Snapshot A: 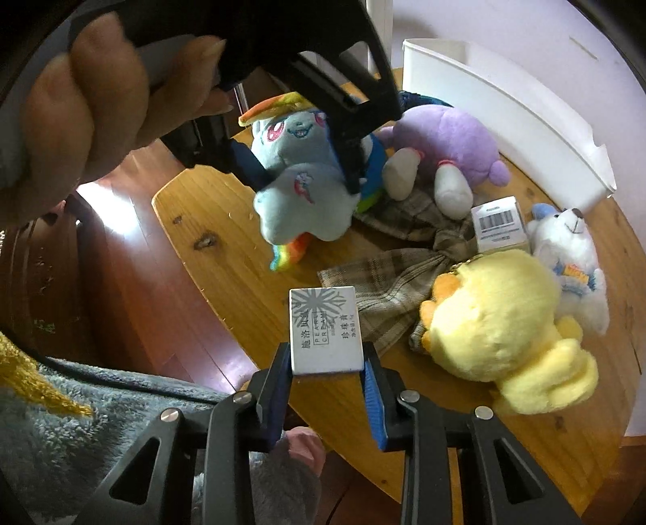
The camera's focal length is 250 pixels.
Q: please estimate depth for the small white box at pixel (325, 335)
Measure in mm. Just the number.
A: 108
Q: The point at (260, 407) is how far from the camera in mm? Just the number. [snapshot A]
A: 72
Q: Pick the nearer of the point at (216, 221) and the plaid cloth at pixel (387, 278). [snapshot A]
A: plaid cloth at pixel (387, 278)
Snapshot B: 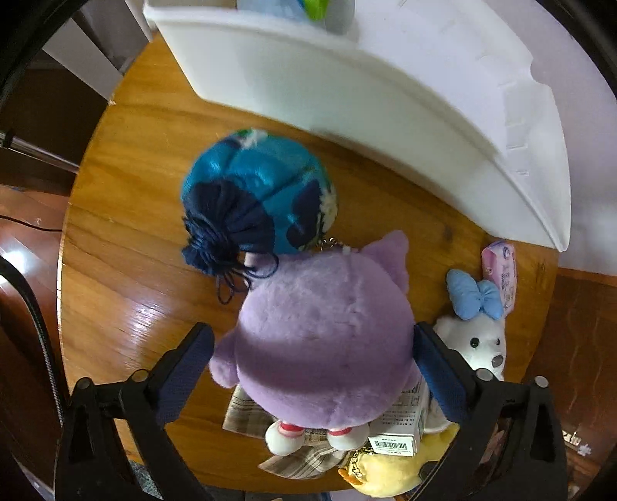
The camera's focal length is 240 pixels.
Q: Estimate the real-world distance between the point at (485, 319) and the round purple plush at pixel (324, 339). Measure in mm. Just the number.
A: 164
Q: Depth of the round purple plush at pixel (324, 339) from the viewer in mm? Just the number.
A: 96
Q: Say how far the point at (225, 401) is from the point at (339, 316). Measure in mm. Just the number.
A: 145
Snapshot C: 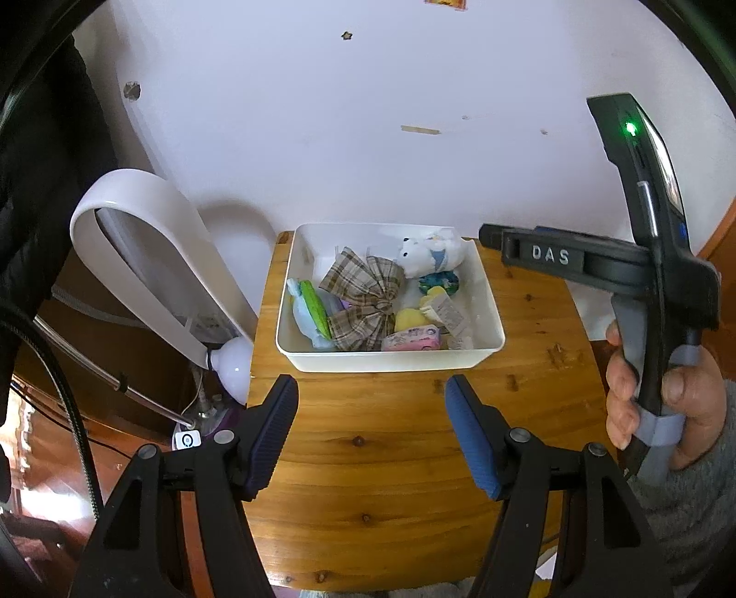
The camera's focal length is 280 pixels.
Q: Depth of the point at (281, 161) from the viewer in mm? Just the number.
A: 394
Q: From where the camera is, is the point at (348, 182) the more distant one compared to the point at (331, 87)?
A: yes
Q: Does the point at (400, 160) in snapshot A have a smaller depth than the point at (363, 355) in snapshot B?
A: no
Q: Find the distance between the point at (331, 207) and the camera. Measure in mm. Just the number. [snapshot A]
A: 166
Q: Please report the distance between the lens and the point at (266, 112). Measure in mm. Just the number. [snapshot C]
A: 323
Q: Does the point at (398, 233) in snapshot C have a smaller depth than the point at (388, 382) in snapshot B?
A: no
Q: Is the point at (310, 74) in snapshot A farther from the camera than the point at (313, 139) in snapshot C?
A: no
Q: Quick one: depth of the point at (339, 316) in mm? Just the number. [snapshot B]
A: 98
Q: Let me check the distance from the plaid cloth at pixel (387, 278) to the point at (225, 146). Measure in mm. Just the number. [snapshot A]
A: 167
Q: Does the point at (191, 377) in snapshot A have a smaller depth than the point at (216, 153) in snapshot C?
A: no
